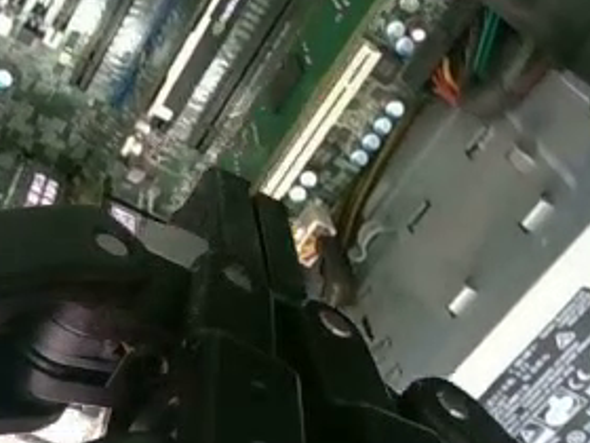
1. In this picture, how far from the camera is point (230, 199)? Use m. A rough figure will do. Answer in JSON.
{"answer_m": 0.16}
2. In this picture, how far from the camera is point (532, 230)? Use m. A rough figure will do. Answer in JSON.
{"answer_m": 0.29}
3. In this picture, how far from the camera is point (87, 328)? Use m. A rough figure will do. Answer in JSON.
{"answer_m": 0.11}
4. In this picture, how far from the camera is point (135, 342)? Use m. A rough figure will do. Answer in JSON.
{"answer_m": 0.12}
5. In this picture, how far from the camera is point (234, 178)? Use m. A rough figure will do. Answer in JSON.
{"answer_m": 0.17}
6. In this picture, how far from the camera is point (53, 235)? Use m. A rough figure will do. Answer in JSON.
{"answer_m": 0.11}
